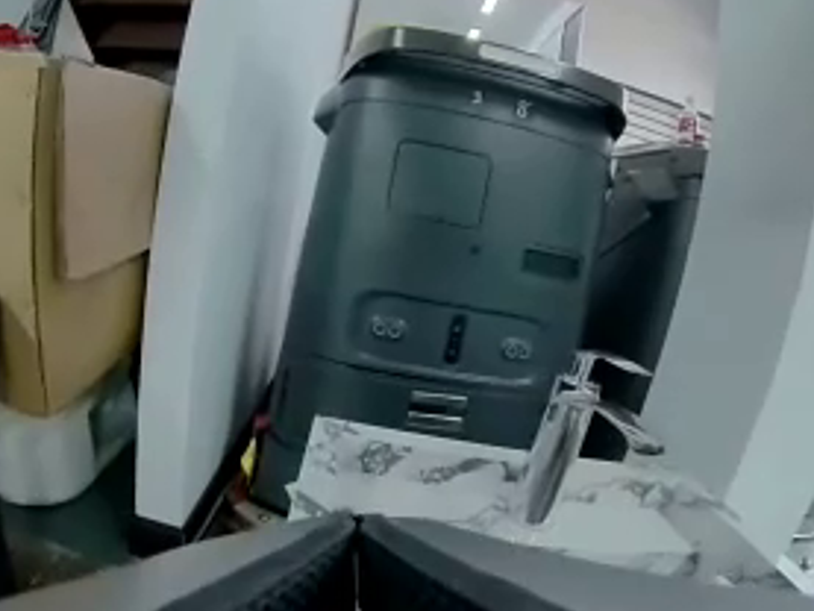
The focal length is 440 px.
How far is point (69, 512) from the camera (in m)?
0.838
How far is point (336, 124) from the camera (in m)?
0.763
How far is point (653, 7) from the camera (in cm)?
387.9
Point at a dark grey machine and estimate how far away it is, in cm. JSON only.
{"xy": [474, 251], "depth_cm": 71.3}
